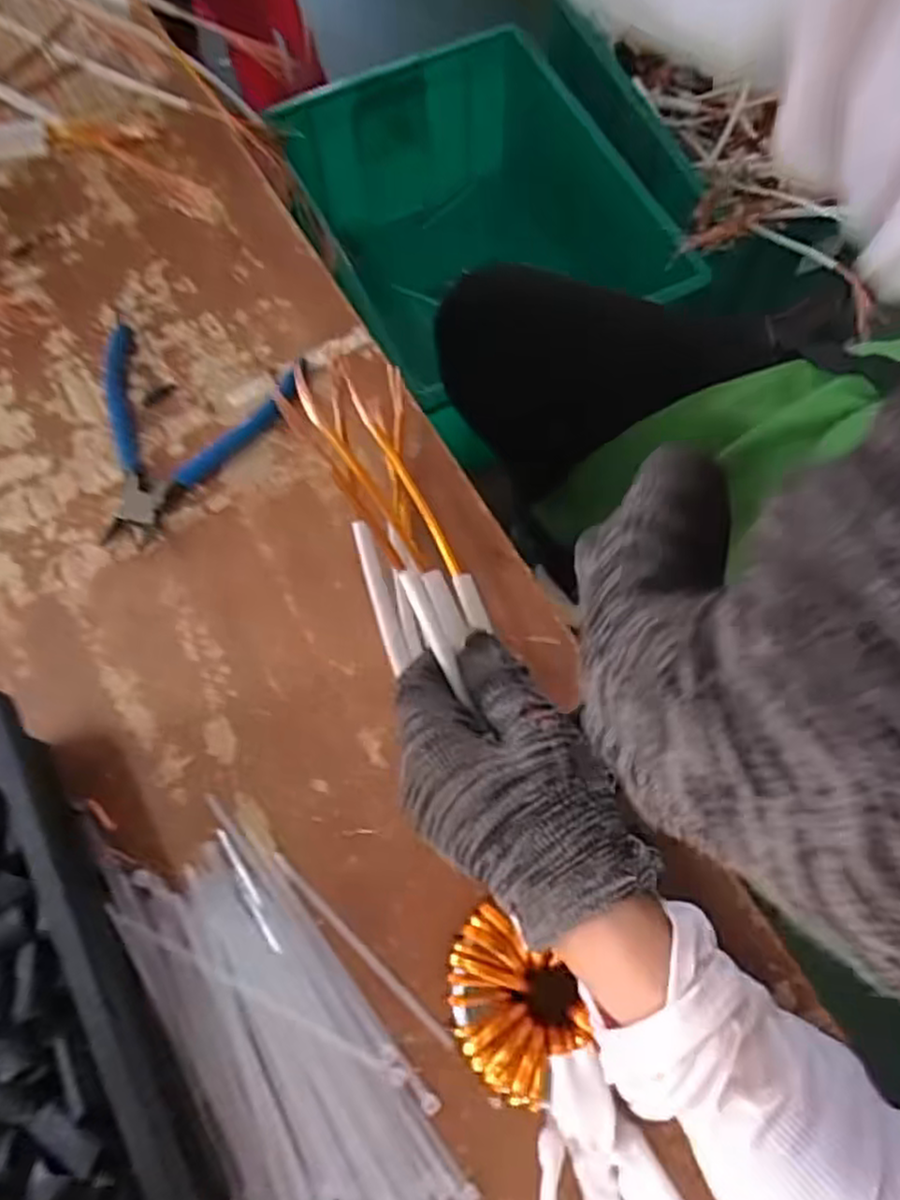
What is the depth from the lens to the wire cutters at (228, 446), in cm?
43.5
